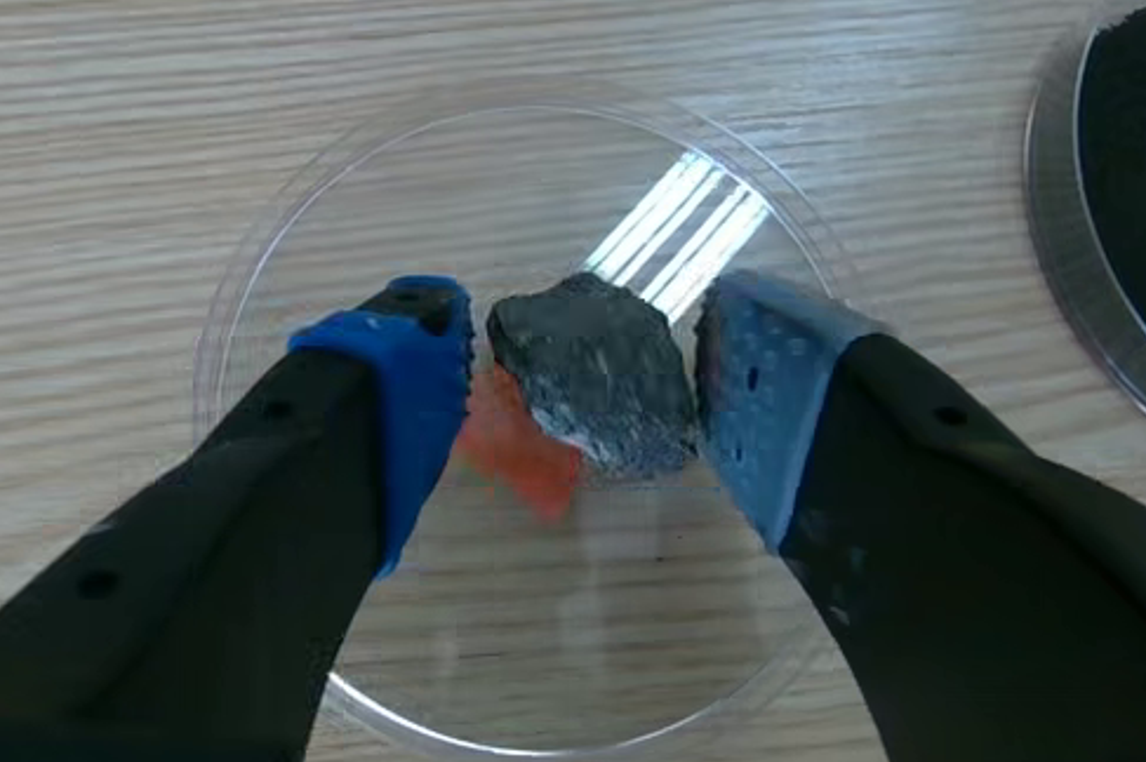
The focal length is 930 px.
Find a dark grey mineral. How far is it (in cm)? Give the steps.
Pixel: (591, 356)
Opposite edges: (563, 282), (629, 473)
Apparent span = sqrt((629 - 563)^2 + (473 - 282)^2) = 202 px
Real span ≈ 3.0 cm
Depth = focal length * real span / apparent span = 930 * 3.0 / 202 = 13.8 cm
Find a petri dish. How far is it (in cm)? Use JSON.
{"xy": [591, 640], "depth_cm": 12.5}
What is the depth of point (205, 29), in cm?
14.3
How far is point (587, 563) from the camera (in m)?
0.127
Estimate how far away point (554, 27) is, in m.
0.145
